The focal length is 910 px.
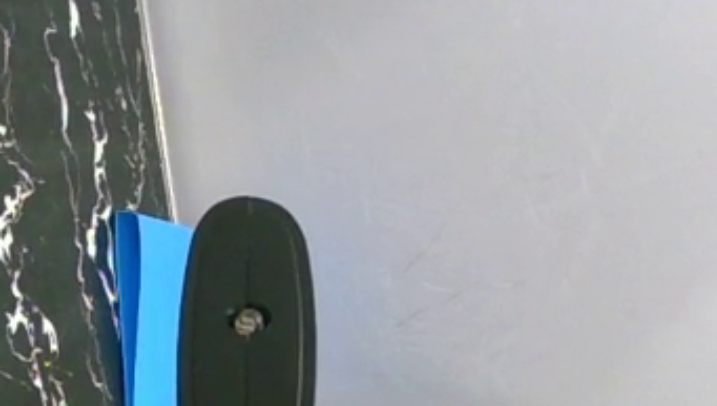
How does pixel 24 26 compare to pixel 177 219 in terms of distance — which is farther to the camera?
pixel 177 219

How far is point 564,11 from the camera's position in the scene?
76.0cm

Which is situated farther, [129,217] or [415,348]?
[415,348]

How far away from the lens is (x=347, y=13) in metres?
0.802

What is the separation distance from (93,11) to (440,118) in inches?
11.59

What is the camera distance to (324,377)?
2.765 ft

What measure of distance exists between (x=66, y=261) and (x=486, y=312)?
368 millimetres

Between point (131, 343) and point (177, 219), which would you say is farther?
point (177, 219)

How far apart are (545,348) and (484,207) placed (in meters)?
0.131

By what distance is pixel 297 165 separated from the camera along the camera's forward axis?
82.8 centimetres

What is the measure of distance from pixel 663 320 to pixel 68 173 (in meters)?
0.484

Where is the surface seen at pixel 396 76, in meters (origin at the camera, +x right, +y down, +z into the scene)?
(0.029, -0.104, 0.798)

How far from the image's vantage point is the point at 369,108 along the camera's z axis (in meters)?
0.806

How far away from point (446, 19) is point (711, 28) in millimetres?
198

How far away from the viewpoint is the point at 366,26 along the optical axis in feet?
2.626

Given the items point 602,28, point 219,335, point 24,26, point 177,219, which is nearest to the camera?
point 219,335

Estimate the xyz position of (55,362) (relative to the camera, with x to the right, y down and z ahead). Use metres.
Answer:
(-0.199, 0.104, 0.575)

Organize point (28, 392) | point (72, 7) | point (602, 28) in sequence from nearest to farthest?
1. point (28, 392)
2. point (72, 7)
3. point (602, 28)

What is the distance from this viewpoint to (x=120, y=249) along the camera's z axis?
680 millimetres

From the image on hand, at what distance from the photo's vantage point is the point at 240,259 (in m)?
0.100

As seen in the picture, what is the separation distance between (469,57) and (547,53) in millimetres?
61

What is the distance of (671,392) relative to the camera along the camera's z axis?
0.768m

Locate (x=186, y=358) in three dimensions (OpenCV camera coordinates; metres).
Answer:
(-0.018, 0.016, 0.093)
